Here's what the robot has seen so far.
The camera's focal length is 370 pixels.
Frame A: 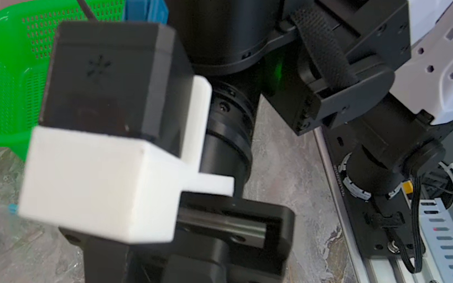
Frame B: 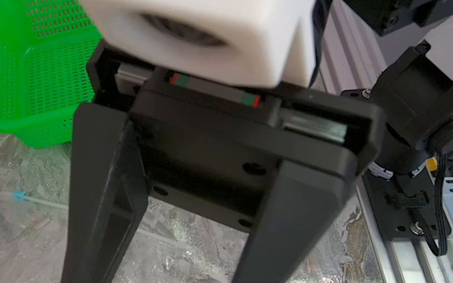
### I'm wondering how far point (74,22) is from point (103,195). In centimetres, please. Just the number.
54.8

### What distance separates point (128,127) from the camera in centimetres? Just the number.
12.6

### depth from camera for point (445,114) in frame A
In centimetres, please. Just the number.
39.6

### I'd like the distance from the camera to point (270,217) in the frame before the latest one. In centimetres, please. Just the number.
15.1

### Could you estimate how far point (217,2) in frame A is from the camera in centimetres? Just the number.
15.1

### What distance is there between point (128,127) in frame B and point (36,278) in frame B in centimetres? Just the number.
36.0

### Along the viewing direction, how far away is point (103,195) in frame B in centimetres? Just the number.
11.8

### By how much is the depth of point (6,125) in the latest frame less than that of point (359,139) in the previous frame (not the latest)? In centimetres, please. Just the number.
6.9

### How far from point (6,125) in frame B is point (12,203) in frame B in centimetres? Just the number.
11.0

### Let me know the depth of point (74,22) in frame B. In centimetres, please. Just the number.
58.3

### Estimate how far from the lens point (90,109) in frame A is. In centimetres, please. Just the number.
7.7

